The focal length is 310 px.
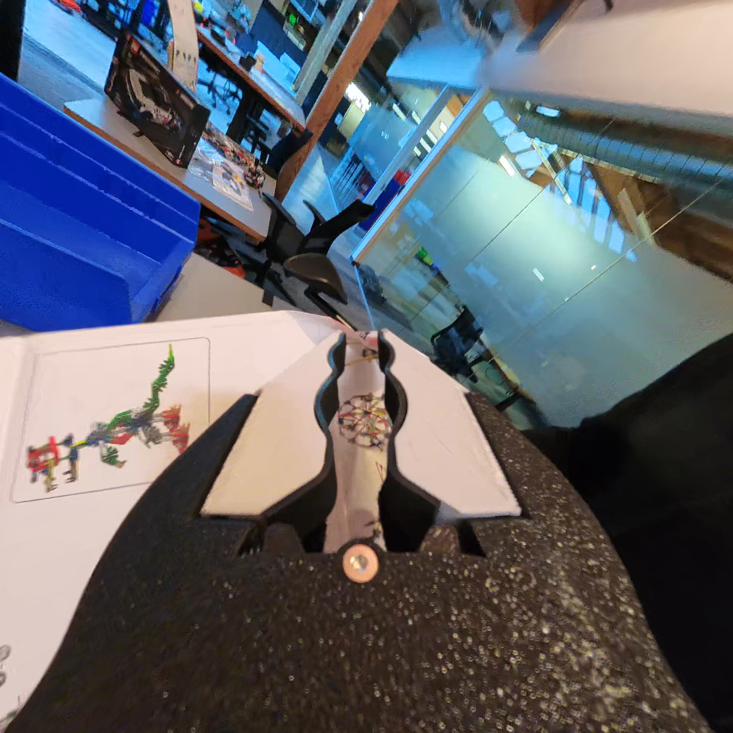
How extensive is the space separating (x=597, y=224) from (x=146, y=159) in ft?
7.96

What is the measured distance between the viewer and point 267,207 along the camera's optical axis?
1.73 metres

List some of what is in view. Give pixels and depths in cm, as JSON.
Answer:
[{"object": "white booklet", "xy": [119, 416], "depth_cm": 14.8}, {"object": "desk", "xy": [237, 212], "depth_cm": 142.6}]

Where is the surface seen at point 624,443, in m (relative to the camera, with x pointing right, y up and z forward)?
(0.235, -0.070, 0.280)

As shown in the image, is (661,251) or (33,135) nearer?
(33,135)

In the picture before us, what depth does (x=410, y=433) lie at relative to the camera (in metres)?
0.08

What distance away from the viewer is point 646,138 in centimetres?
236.1

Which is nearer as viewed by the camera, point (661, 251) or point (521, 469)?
point (521, 469)

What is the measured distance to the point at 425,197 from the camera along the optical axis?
363.4 centimetres

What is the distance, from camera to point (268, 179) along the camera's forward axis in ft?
6.90

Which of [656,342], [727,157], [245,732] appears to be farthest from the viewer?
[727,157]

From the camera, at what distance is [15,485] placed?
137 millimetres

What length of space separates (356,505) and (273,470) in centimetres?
9.4

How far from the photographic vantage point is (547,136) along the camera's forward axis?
3.32 m

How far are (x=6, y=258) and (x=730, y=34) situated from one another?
10.078ft

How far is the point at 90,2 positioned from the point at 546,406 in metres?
6.62

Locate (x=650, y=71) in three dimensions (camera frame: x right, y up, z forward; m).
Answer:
(1.762, 1.833, 1.909)

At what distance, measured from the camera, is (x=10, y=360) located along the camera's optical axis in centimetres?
16.7
